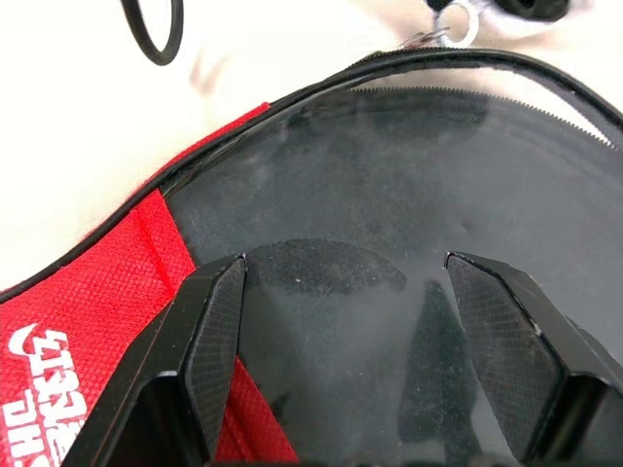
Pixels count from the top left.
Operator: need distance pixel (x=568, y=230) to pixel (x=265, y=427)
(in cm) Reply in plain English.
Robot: The actual distance between pixel (x=568, y=230) and pixel (x=265, y=427) is close to 11.4 centimetres.
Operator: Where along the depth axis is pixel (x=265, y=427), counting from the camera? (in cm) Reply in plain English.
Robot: The photo places pixel (x=265, y=427) at a depth of 8.3 centimetres.
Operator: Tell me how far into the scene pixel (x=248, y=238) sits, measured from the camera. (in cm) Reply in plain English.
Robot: By my estimate, pixel (x=248, y=238) is 10.9 centimetres from the camera.
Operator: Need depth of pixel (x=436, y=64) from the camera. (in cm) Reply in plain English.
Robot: From where the picture was taken, pixel (x=436, y=64) is about 13.5 centimetres away.
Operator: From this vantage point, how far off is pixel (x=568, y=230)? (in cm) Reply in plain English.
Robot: Pixel (x=568, y=230) appears at a camera distance of 12.6 centimetres.
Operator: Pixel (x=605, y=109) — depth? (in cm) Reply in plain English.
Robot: The photo places pixel (x=605, y=109) at a depth of 14.5 centimetres.
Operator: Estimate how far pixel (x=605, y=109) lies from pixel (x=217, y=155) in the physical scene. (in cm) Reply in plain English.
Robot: Between pixel (x=217, y=155) and pixel (x=605, y=109), the distance is 14.6 centimetres.
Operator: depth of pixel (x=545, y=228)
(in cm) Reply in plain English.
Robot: In this image, the depth of pixel (x=545, y=228) is roughly 12.5 centimetres.
